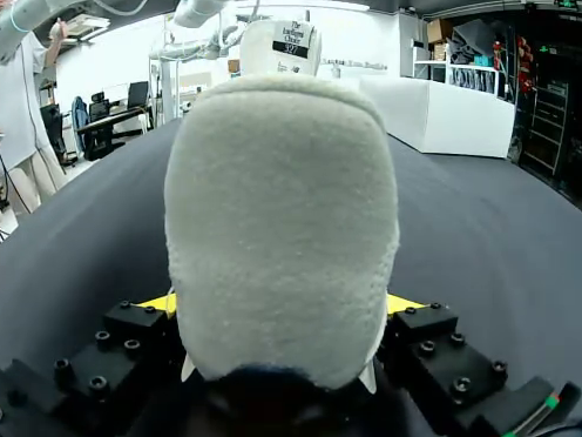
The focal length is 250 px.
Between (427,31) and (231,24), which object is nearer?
(231,24)

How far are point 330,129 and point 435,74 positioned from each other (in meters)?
5.19

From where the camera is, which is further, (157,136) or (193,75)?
(193,75)

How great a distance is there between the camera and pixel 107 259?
0.17 meters

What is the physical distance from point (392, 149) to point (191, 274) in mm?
448

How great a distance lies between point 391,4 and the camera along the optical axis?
3155 mm

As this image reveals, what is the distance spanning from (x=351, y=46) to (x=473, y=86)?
2342 millimetres

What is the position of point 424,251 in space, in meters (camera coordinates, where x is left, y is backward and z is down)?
(-0.110, -0.181, 0.029)

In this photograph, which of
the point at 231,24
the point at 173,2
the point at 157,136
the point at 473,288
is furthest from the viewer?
the point at 173,2

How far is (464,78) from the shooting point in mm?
2495

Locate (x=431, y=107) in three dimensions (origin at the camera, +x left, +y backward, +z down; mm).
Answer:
(-258, -363, -196)

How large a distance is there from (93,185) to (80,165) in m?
4.12

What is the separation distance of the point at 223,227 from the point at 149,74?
220.6 centimetres

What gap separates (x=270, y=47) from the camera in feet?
0.48

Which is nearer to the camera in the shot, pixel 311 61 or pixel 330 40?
pixel 311 61

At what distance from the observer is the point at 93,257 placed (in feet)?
0.54

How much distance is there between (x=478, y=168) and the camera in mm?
361

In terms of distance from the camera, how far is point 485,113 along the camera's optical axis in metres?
0.37

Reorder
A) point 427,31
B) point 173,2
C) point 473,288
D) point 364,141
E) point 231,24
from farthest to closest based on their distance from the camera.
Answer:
1. point 427,31
2. point 173,2
3. point 231,24
4. point 473,288
5. point 364,141

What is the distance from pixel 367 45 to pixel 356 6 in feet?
2.84

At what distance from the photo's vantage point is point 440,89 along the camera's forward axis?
0.34m

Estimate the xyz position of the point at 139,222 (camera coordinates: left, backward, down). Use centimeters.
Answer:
(15.3, -21.5, 0.6)

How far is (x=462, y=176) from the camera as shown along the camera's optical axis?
0.32m
